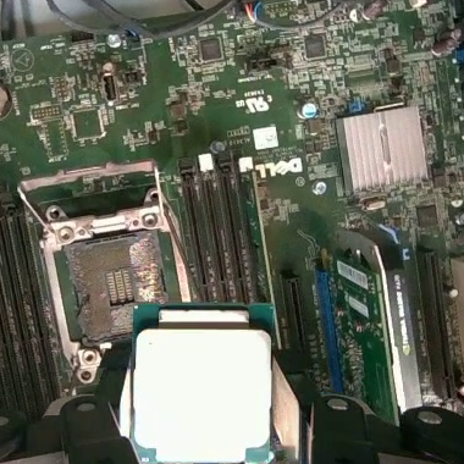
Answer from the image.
### Imagine wiping the image blank with a sideways stroke beginning at the right border. Does the finned silver heatsink vanish ahead of the centre point?
yes

### Would the finned silver heatsink have to move rightward in the picture to reach its centre?
no

